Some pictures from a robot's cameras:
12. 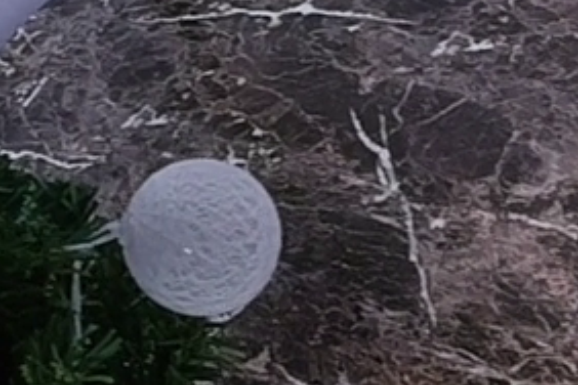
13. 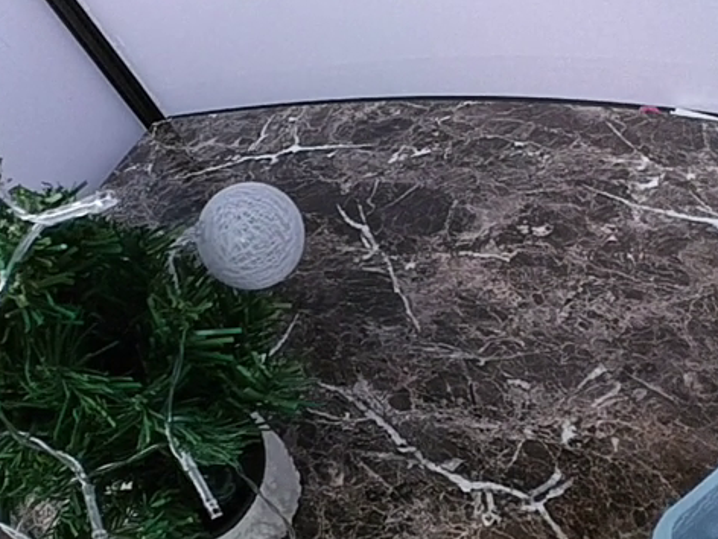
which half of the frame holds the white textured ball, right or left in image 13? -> left
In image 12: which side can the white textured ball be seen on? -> left
